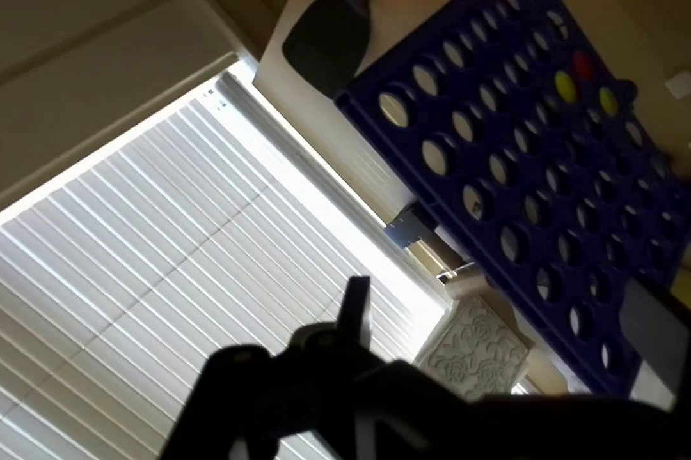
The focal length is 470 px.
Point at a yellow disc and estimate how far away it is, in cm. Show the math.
Pixel: (565, 87)
Endpoints: (558, 72), (573, 103)
Span in pixels = sqrt((573 - 558)^2 + (103 - 72)^2) = 34 px
Actual span ≈ 2.5 cm
Distance from the camera = focal length * actual span / span in pixels = 470 * 2.5 / 34 = 34.6 cm
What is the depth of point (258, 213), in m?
0.741
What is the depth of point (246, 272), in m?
0.713
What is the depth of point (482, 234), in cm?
26.2
